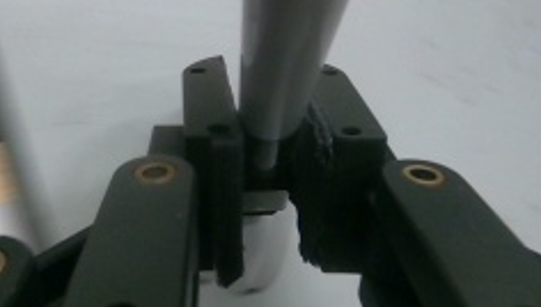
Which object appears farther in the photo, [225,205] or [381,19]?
[381,19]

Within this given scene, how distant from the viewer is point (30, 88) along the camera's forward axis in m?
0.10

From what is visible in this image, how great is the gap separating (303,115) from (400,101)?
7.7 cm

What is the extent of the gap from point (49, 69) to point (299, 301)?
75 millimetres

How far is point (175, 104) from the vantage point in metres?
0.12

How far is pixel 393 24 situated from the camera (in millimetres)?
174

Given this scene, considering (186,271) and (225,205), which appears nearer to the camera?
(186,271)

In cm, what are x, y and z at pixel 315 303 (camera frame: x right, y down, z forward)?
(1.0, 3.4, 11.6)

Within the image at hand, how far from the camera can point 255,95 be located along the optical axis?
0.08 m

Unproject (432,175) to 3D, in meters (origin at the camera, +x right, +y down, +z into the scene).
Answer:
(0.026, 0.004, 0.084)

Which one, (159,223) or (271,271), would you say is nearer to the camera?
(159,223)

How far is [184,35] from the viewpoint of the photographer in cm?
12.7

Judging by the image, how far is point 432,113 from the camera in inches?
6.64

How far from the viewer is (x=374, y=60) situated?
0.532 ft

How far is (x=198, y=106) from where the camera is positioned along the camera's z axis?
0.309ft

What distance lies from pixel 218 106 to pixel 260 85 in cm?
1.5

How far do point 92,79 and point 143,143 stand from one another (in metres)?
0.02
